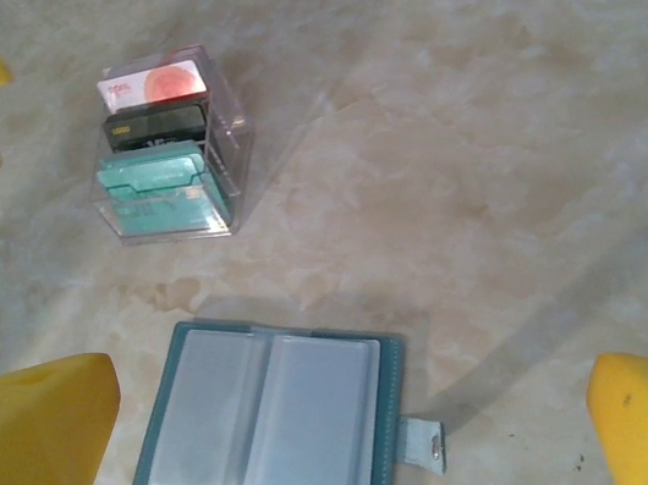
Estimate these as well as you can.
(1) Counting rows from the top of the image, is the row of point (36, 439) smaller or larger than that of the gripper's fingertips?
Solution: larger
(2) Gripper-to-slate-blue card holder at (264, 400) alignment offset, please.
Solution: 2.0 inches to the left / 6.2 inches down
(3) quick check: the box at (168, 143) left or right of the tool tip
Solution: left
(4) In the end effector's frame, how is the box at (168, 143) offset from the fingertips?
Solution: 5.1 inches to the left / 1.7 inches down / 10.1 inches forward
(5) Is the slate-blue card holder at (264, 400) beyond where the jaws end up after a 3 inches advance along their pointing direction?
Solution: yes
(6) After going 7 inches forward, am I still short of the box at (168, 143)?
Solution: yes
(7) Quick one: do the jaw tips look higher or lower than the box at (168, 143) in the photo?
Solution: lower
